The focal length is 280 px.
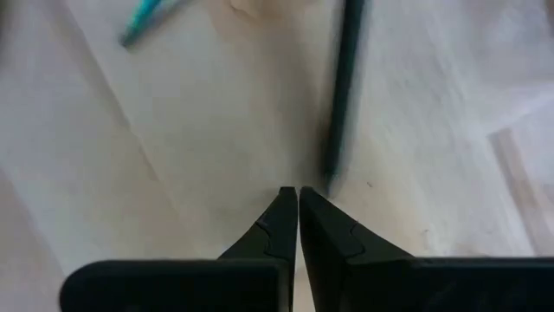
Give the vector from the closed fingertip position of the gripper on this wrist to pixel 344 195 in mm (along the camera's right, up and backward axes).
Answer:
(18, 2, -6)

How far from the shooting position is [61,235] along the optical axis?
0.104 metres

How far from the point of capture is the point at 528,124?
0.404ft

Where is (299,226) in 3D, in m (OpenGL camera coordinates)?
(0.008, -0.024, -0.095)

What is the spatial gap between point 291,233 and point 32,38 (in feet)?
0.371

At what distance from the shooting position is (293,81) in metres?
0.111

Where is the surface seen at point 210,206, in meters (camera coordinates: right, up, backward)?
(-0.025, -0.020, -0.110)

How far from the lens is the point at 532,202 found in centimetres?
12.6

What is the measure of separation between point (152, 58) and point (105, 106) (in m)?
0.025

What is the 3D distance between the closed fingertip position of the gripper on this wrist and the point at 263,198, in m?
0.016

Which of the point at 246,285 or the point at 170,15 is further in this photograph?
the point at 170,15

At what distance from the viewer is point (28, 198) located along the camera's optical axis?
102 mm

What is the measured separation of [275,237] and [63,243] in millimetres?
89

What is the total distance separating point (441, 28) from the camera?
0.116m

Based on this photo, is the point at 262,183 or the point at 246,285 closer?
the point at 246,285

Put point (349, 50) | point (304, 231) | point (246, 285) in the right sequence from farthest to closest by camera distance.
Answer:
point (349, 50) → point (304, 231) → point (246, 285)

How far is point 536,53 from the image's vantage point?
12.2cm

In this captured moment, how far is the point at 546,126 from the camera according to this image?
12.4 centimetres

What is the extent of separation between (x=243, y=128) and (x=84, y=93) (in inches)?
2.34

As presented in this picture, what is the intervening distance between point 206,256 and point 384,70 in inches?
4.07

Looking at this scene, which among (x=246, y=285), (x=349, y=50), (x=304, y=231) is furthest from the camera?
(x=349, y=50)

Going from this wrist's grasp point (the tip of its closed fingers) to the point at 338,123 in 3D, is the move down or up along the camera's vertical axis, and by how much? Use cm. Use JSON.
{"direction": "up", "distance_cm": 3.1}

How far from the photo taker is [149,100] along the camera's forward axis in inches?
4.14

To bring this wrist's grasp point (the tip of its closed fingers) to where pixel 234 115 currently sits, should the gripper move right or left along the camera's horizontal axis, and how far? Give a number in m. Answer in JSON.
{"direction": "left", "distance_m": 0.026}

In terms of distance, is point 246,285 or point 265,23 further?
point 265,23

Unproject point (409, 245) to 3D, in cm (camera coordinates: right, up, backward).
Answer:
(5.7, -3.9, -12.0)
